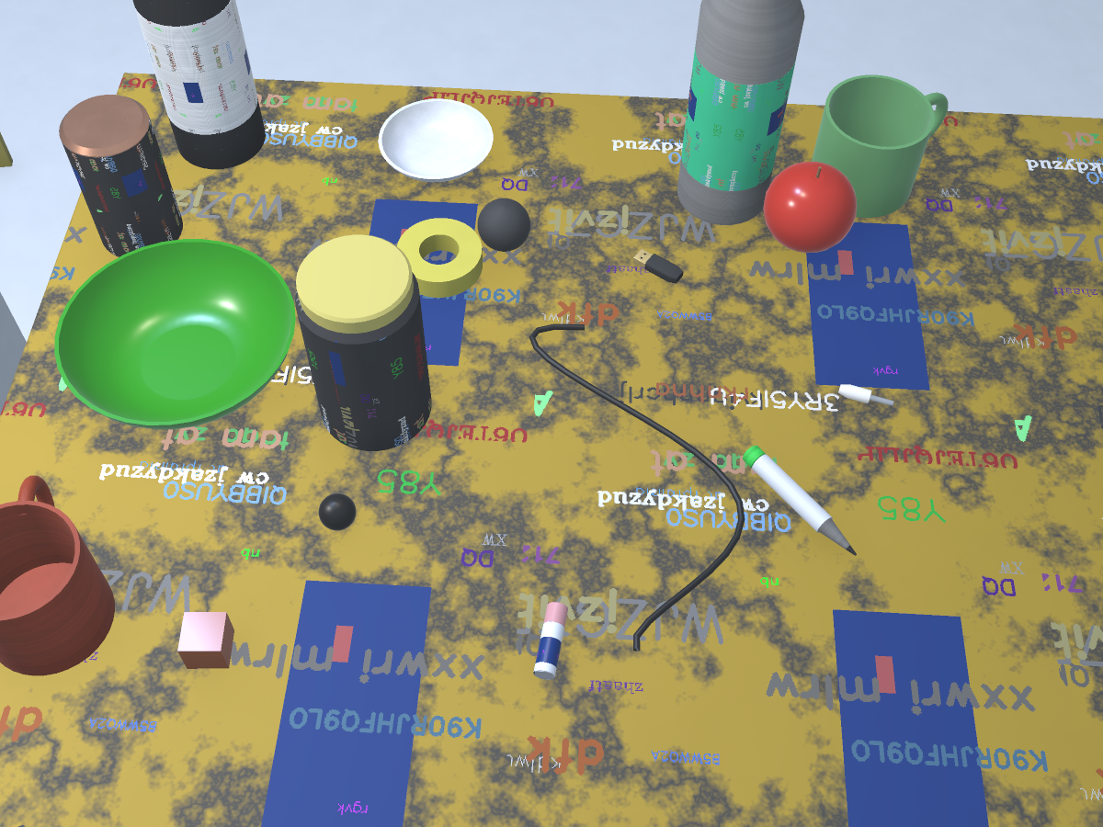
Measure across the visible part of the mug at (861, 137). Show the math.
Physical span ≈ 8.7 cm
Edge pixels: (822, 120), (920, 164)
Apparent span = √((920 - 822)² + (164 - 120)²) = 107 px
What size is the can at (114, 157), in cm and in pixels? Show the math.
Physical span ≈ 11.9 cm
Edge pixels: (95, 97), (143, 246)
Apparent span = √((143 - 95)² + (246 - 97)²) = 157 px
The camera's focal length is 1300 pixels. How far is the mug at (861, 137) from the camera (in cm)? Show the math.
Distance = focal length × physical span / apparent span = 1300 × 8.7 / 107 = 105.7 cm
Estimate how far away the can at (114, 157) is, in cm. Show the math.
Distance = focal length × physical span / apparent span = 1300 × 11.9 / 157 = 98.5 cm
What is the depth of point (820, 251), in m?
1.04
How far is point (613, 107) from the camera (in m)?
1.16
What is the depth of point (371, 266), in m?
0.85
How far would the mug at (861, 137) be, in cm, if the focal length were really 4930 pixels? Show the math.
Distance = focal length × physical span / apparent span = 4930 × 8.7 / 107 = 400.9 cm
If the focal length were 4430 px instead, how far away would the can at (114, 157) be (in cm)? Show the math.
Distance = focal length × physical span / apparent span = 4430 × 11.9 / 157 = 335.8 cm
